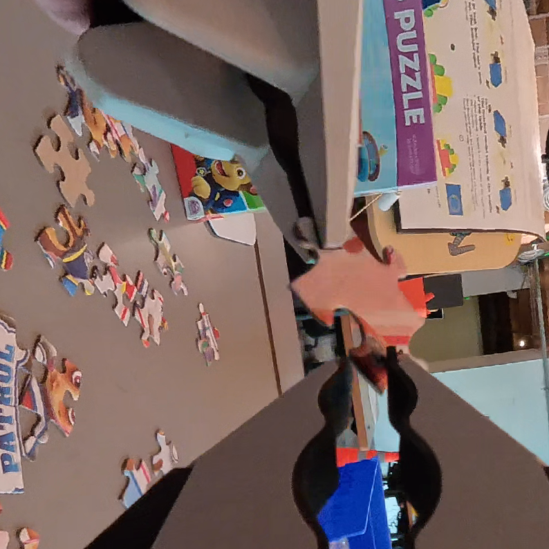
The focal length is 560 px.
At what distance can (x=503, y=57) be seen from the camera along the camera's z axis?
0.67 meters

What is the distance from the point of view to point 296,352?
0.84 meters

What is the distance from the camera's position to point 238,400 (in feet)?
1.80

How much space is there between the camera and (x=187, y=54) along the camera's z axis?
17.6 centimetres

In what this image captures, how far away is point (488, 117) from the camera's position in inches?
25.25

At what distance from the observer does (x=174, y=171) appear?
505 mm

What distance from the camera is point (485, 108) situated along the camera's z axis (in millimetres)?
638

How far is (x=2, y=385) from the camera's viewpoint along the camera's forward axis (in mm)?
258
